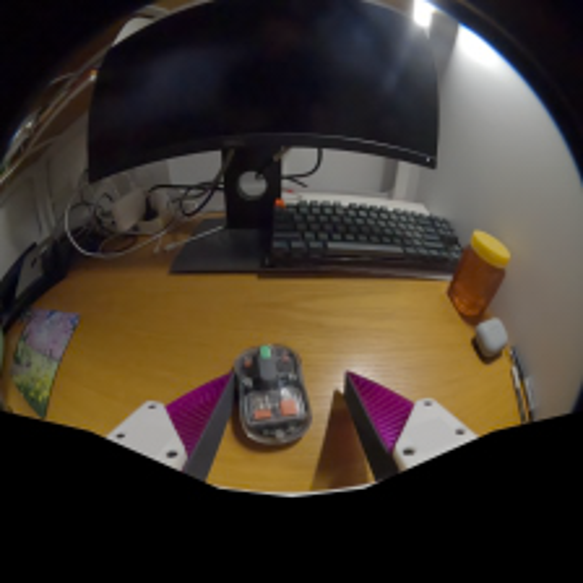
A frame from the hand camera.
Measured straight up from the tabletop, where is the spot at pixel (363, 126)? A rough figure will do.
22 centimetres.
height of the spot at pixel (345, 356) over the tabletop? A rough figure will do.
0 centimetres.
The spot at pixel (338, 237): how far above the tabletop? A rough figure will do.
5 centimetres.
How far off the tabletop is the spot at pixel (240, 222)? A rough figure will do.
3 centimetres.
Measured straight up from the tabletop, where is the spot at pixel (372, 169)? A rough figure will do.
11 centimetres.
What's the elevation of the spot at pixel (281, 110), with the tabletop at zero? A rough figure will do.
23 centimetres.
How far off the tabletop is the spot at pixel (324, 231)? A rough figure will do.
6 centimetres.
